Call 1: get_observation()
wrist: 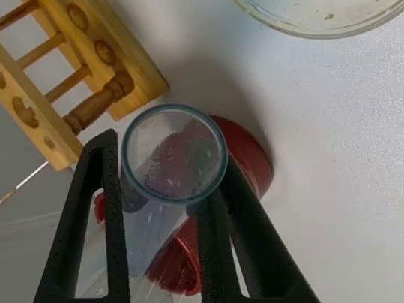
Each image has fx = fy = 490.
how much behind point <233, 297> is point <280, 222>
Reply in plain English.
Roughly 26.5 cm farther from the camera.
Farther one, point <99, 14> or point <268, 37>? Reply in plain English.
I'd go with point <99, 14>.
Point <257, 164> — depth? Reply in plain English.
Looks like 30.3 cm.
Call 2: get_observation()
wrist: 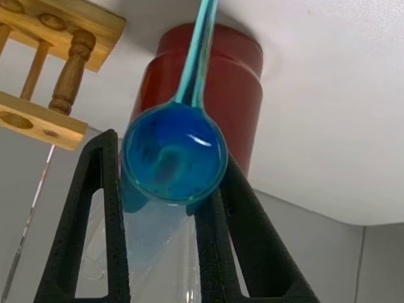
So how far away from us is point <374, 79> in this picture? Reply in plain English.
Looks like 33.1 cm.
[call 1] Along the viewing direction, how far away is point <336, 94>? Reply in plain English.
25.7 cm.
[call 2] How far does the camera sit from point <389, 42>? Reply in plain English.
29.2 cm, roughly.
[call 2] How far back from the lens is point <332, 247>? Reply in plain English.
Depth: 63.5 cm.
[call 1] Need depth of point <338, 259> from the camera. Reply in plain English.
I'd say 33.9 cm.
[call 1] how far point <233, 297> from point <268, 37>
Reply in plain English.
Close to 19.5 cm.
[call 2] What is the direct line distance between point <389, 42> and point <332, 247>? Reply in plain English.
It comes to 39.2 cm.
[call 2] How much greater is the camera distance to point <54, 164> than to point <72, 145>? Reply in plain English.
Estimated 18.9 cm.
